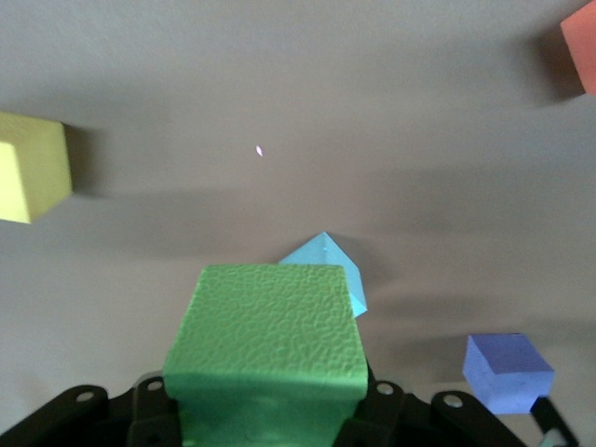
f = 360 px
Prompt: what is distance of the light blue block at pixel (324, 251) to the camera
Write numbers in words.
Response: Thirteen inches.

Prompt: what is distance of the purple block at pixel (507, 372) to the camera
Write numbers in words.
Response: Fourteen inches.

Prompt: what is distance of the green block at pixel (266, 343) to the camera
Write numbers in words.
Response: Five inches.

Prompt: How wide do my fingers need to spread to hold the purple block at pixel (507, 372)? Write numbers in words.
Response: Four inches.

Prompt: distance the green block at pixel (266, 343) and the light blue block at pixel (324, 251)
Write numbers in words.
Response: Eight inches.

